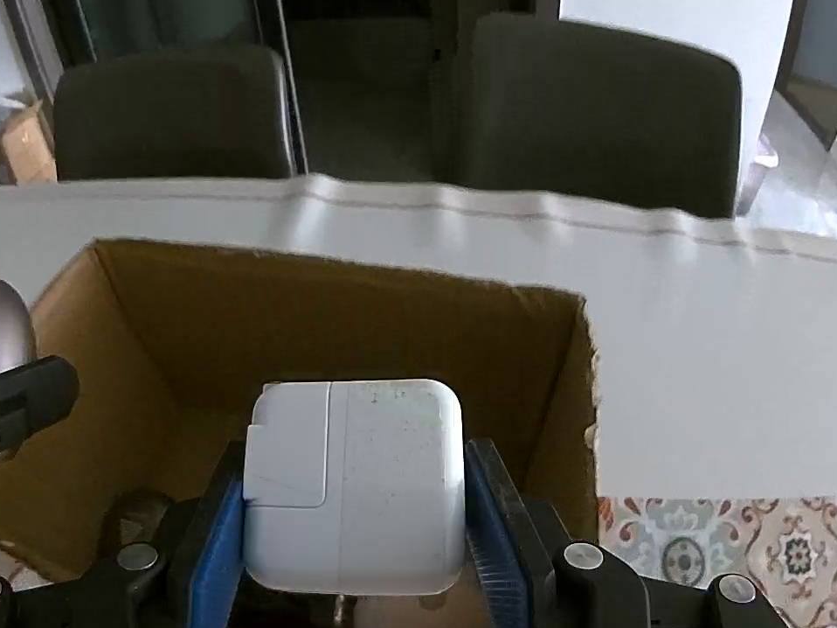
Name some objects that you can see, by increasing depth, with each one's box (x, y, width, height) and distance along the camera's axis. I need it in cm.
- dark chair: [54, 45, 243, 136], 56.4 cm
- dark chair: [456, 13, 286, 205], 57.4 cm
- brown cardboard box: [1, 106, 56, 78], 153.3 cm

